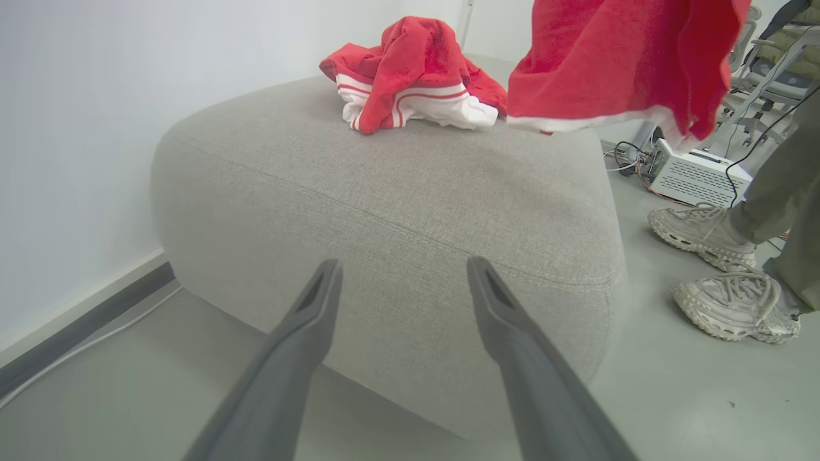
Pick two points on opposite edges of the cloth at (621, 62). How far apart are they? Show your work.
Physical size: about 14.2 cm
Edge pixels: (530, 50), (729, 77)
Apparent size = sqrt((729 - 530)^2 + (77 - 50)^2) = 201 px
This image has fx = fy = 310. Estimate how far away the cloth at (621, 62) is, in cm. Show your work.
Distance from the camera = focal length * physical size / apparent size = 310 * 14.2 / 201 = 21.9 cm
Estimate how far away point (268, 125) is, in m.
0.344
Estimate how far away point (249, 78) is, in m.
0.585
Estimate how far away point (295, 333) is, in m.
0.079
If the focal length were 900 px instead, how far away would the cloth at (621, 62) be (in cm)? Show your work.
Distance from the camera = focal length * physical size / apparent size = 900 * 14.2 / 201 = 63.6 cm
